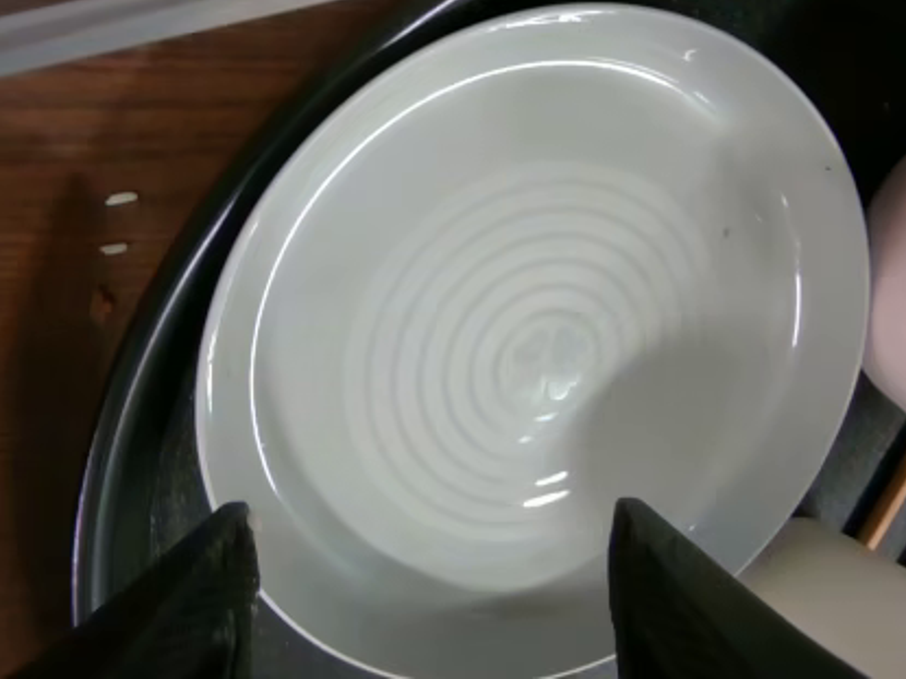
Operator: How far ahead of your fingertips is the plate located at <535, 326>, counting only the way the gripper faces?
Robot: about 10.1 centimeters
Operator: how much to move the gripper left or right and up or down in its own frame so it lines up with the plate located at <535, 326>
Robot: right 2.8 centimeters; down 2.4 centimeters
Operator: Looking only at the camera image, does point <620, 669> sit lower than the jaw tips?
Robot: yes
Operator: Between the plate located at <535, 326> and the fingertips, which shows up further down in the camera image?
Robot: the fingertips
